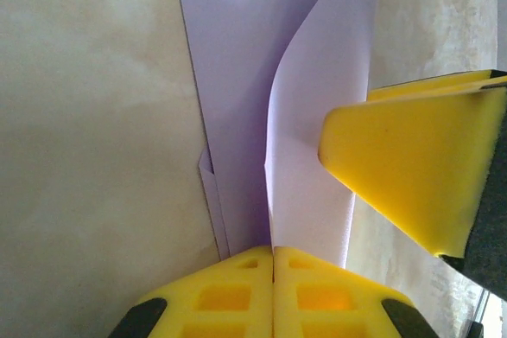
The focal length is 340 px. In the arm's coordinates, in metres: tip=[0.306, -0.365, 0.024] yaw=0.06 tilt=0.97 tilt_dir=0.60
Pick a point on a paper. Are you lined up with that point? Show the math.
Paper: pixel (251, 42)
Where the gripper would land, going straight down: (251, 256)
Gap right in the picture ≈ -0.002 m
Gap up in the picture ≈ 0.061 m
Picture right, in the arm's axes = (cos(yaw), sin(yaw)) = (cos(0.06), sin(0.06)) = (0.998, 0.060)
Picture up, in the arm's axes = (-sin(yaw), cos(yaw)) = (-0.060, 0.998)
Move = gap right × picture right + gap up × picture up = -0.002 × (0.998, 0.060) + 0.061 × (-0.060, 0.998) = (-0.006, 0.061) m
Target = tip + move = (0.306, -0.365) + (-0.006, 0.061) = (0.300, -0.304) m
Distance to move = √((-0.006)² + 0.061²) = 0.061 m
Lined up (within 0.02 m)? 0.061 ≥ 0.02, so no
